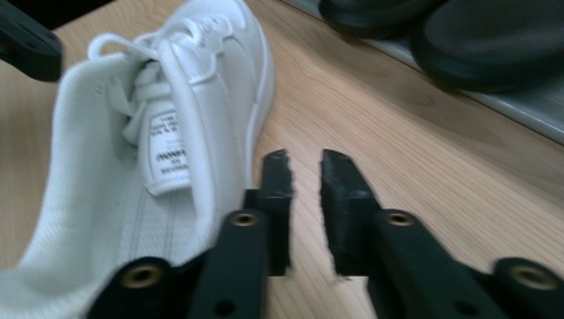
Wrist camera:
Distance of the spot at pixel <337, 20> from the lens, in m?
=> 0.23 m
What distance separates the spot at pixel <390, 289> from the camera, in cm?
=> 7 cm
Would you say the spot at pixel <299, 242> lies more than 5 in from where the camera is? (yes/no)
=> yes
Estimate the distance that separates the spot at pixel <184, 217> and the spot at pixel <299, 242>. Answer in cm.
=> 7 cm
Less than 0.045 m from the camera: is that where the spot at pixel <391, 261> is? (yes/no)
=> no
